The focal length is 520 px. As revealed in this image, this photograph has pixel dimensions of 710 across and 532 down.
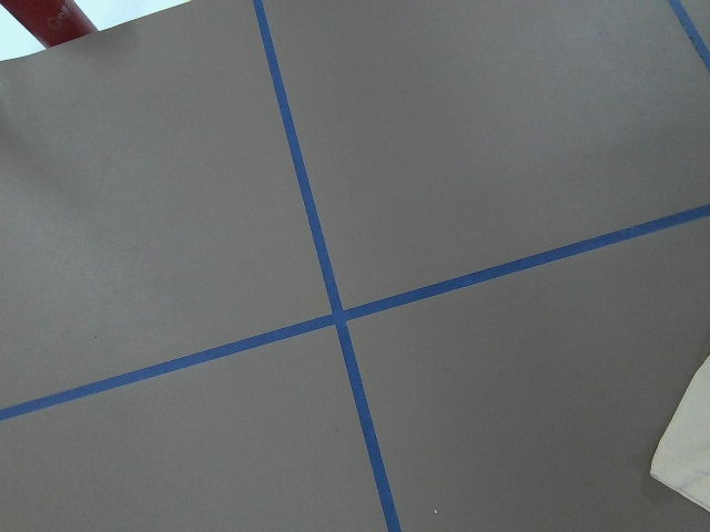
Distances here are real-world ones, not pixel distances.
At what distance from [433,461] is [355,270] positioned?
0.175 meters

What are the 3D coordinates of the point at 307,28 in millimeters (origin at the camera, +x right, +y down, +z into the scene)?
(-51, -257, 550)

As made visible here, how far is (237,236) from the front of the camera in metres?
0.493

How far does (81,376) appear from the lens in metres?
0.474

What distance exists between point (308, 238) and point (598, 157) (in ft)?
0.906

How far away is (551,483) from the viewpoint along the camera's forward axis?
40.3cm

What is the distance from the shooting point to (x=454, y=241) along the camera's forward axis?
0.467 m

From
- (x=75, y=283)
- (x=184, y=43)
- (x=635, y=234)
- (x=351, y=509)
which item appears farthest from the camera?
(x=184, y=43)

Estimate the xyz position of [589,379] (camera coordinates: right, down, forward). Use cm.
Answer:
(19.1, 9.0, 42.1)

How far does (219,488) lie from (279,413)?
0.254ft

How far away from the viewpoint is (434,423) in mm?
426

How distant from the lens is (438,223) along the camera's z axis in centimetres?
47.3

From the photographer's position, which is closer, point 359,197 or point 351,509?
point 351,509

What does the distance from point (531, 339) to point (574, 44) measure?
0.296 meters

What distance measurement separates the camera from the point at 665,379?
41.4 cm

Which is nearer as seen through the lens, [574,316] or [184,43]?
[574,316]

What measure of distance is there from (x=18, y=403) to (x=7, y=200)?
0.213m

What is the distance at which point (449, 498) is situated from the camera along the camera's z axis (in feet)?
1.343

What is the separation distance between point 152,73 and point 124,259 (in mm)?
210

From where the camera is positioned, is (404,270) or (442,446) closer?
(442,446)

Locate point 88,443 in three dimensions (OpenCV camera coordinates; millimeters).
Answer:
(-237, 155, 456)

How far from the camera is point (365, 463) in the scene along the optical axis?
16.68 inches

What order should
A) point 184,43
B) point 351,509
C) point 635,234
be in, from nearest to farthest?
point 351,509 → point 635,234 → point 184,43
